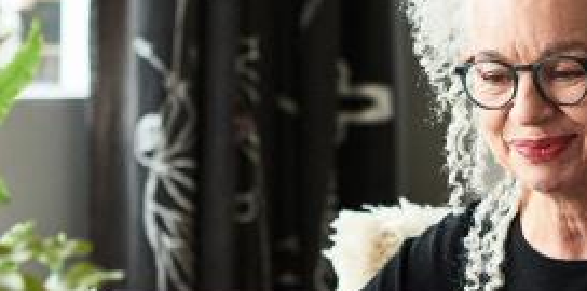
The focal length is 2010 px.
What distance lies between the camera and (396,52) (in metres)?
3.59

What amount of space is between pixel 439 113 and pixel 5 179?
1023 millimetres

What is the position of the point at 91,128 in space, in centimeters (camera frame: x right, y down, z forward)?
(-30, -3, 297)

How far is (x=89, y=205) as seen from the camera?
9.84 ft

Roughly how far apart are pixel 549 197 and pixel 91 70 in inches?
47.5

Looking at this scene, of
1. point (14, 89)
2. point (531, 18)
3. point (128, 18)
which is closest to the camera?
point (14, 89)

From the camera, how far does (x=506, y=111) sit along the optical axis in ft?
5.85

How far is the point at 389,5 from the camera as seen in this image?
3.44 metres

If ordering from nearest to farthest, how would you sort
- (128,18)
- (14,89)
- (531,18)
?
1. (14,89)
2. (531,18)
3. (128,18)

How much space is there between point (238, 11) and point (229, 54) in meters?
0.08

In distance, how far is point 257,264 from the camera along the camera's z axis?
10.0 ft

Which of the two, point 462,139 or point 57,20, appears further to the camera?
point 57,20

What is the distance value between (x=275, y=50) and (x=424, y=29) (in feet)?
3.94

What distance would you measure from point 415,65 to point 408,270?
1.64 meters

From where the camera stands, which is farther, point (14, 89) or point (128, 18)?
point (128, 18)

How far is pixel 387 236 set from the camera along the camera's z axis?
2.12 metres

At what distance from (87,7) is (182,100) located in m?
0.24

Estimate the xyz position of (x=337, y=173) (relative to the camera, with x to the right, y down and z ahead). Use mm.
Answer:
(75, 48, 3418)

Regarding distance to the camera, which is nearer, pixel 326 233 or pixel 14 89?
pixel 14 89

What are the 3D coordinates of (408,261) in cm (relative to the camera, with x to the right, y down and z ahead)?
(12, 12, 202)

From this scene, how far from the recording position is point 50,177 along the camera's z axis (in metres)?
2.95

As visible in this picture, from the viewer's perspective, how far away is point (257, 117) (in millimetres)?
3079

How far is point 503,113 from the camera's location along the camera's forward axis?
178cm
